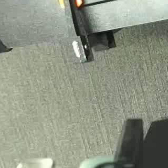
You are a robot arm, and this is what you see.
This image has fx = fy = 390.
The real-world distance between point (1, 87) and point (14, 88) is approximately five centimetres.
The camera depth at point (21, 51) is one hundred forty-three centimetres.
The image puts point (77, 28) at a depth of fifty-one centimetres.
Point (29, 137) appears at a camera distance of one hundred fifty-three centimetres.
